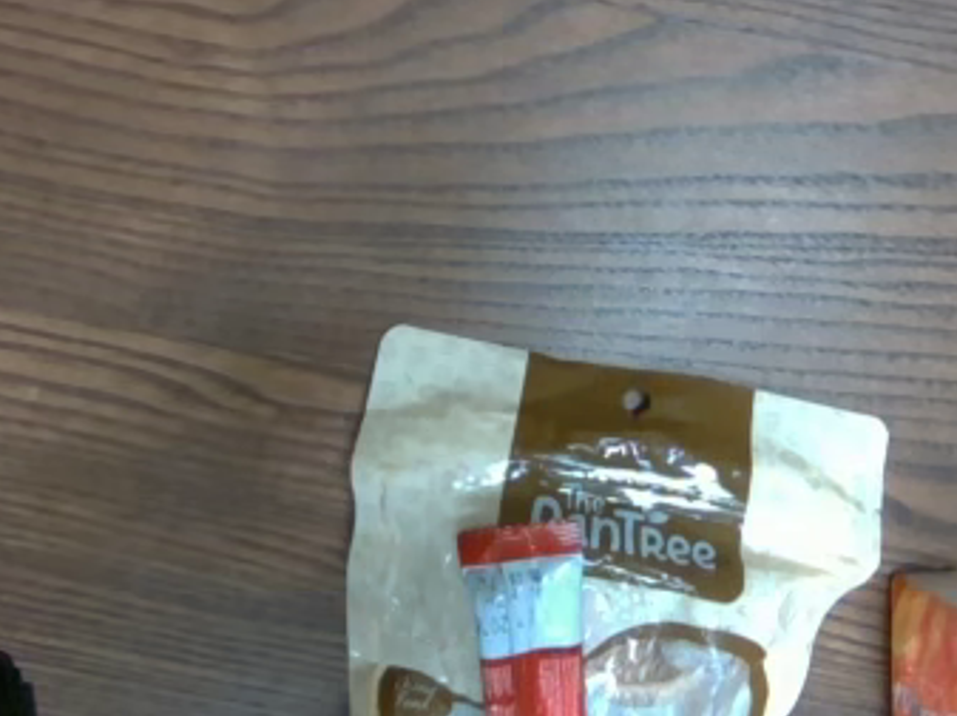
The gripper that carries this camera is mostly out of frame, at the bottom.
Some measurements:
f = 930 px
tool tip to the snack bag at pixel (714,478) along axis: 155 mm
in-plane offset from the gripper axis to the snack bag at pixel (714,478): Right by 60 mm / down by 70 mm
